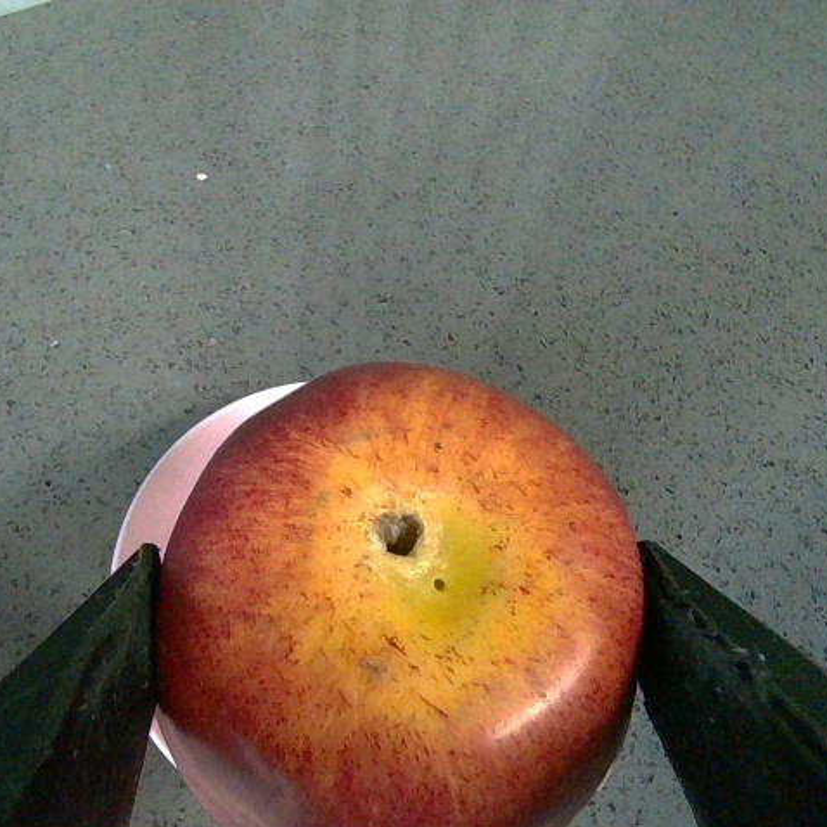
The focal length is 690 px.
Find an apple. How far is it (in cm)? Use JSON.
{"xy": [400, 606], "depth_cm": 8.1}
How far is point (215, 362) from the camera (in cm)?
26.4
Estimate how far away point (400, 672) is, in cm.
7.7
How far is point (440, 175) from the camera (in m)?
0.329
